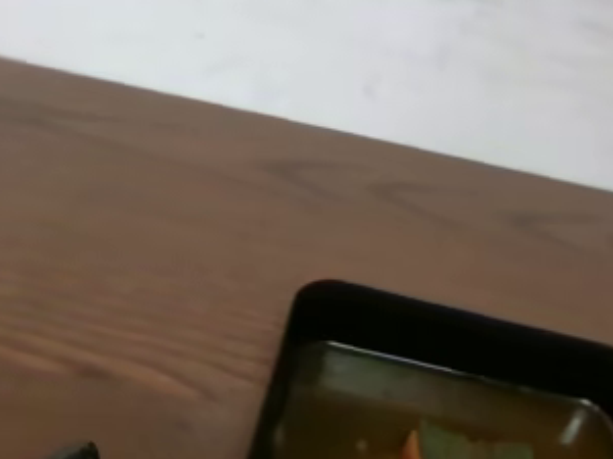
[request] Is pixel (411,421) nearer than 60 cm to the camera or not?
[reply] yes
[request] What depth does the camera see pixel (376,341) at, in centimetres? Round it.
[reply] 35 cm
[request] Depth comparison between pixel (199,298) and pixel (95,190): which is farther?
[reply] pixel (95,190)
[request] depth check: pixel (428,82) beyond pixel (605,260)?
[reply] yes
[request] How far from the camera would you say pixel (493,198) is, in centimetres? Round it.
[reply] 55 cm
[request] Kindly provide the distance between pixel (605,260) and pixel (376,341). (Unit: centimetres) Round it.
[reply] 25 cm
